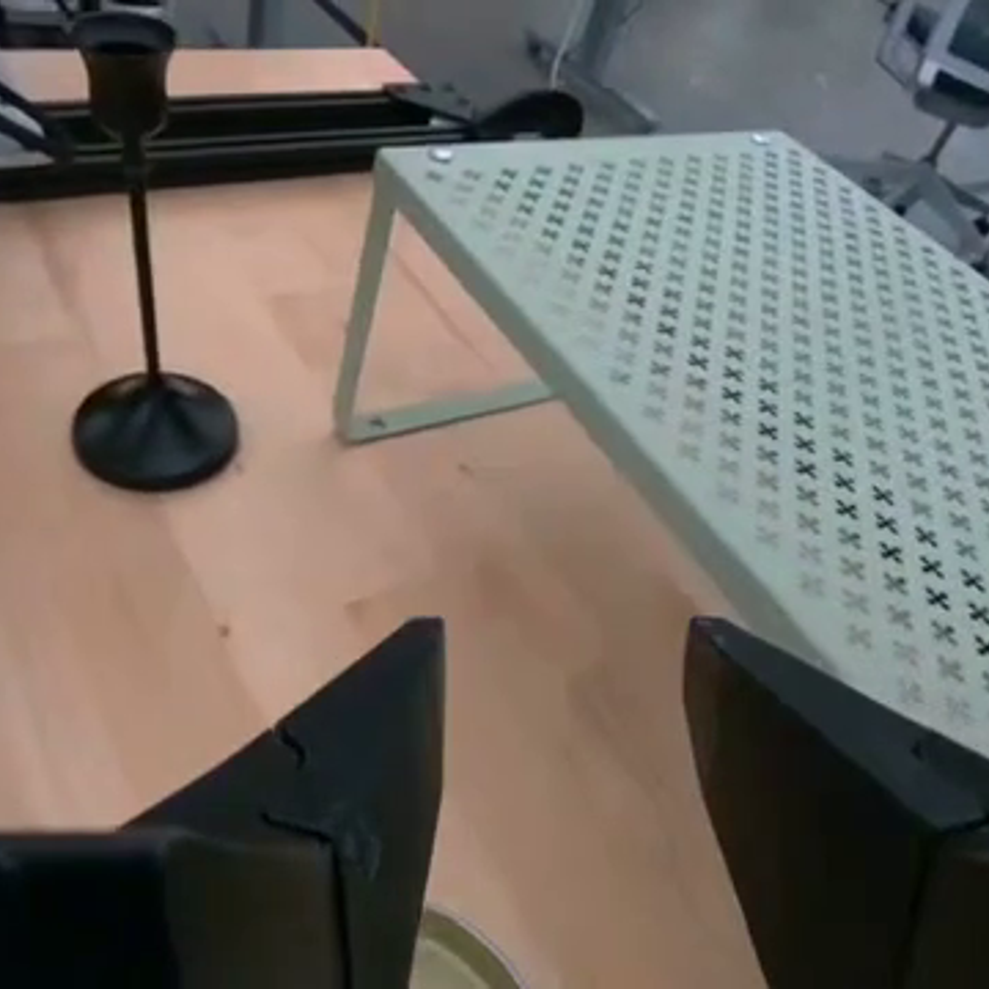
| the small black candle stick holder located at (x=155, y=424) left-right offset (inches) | 6 left |
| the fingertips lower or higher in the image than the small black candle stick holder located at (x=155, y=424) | lower |
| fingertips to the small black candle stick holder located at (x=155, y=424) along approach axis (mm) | 258 |
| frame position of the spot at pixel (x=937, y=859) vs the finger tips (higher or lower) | lower |
